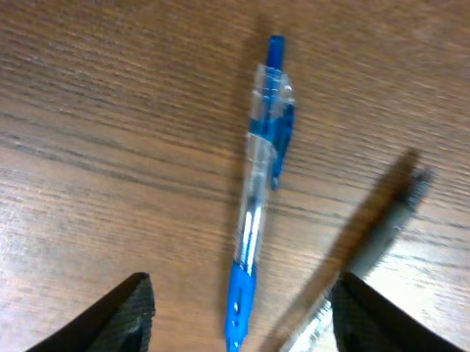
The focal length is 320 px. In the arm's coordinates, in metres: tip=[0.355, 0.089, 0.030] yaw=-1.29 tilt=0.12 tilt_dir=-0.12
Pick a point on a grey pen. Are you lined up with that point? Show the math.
Grey pen: at (399, 213)
Going straight down, the gripper lands at: (242, 232)
Error right in the image ≈ 0.062 m
Error up in the image ≈ 0.007 m
Image right, in the arm's axes = (cos(yaw), sin(yaw)) = (cos(-1.29), sin(-1.29)) = (0.277, -0.961)
Image up, in the arm's axes = (-sin(yaw), cos(yaw)) = (0.961, 0.277)
Move = error right × image right + error up × image up = 0.062 × (0.277, -0.961) + 0.007 × (0.961, 0.277) = (0.024, -0.058) m
Goal = tip + move = (0.355, 0.089) + (0.024, -0.058) = (0.379, 0.031) m
Length of the move = √(0.024² + (-0.058)²) = 0.063 m
Lined up (within 0.02 m)? 0.063 ≥ 0.02, so no
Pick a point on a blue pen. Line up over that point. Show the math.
Blue pen: at (272, 91)
Going straight down, the gripper lands at: (242, 232)
Error right in the image ≈ 0.009 m
Error up in the image ≈ 0.055 m
Image right, in the arm's axes = (cos(yaw), sin(yaw)) = (cos(-1.29), sin(-1.29)) = (0.277, -0.961)
Image up, in the arm's axes = (-sin(yaw), cos(yaw)) = (0.961, 0.277)
Move = error right × image right + error up × image up = 0.009 × (0.277, -0.961) + 0.055 × (0.961, 0.277) = (0.055, 0.007) m
Goal = tip + move = (0.355, 0.089) + (0.055, 0.007) = (0.410, 0.096) m
Length of the move = √(0.055² + 0.007²) = 0.055 m
Lined up to begin with (within 0.02 m)? 0.055 ≥ 0.02, so no
